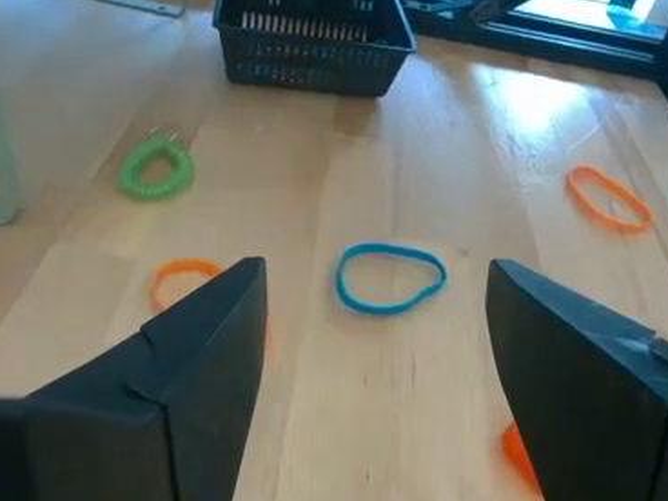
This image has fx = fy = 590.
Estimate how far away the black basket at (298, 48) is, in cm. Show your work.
True size ≈ 15.4 cm
Edge pixels: (215, 25), (415, 48)
Apparent size = √((415 − 215)² + (48 − 25)²) = 201 px
Distance from the camera = focal length × true size ÷ apparent size = 590 × 15.4 ÷ 201 = 45.2 cm
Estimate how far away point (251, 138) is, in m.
0.42
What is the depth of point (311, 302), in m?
0.31
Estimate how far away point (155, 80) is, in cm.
45.6
